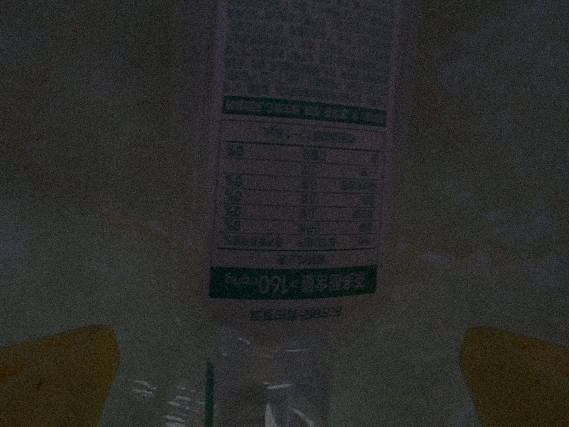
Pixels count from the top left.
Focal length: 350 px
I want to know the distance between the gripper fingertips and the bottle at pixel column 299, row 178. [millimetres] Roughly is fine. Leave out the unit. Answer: 43
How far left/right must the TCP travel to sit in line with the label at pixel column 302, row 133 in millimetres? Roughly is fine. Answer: 3 right
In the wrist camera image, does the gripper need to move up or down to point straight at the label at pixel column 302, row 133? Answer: up
